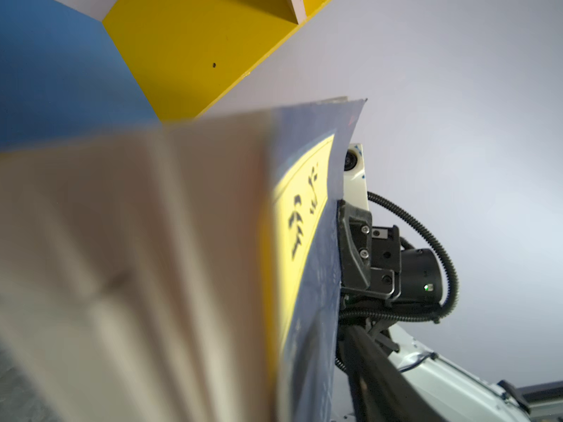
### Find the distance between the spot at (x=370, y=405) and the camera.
8.2 centimeters

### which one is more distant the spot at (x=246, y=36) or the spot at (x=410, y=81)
The spot at (x=410, y=81)

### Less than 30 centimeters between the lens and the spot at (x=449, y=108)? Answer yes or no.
No

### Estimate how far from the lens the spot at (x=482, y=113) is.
57.1 centimeters

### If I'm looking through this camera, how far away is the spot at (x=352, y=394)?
9.4 centimeters

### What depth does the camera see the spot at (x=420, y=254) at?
25.7 centimeters

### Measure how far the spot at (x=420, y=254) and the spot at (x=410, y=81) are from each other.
50.5 centimeters

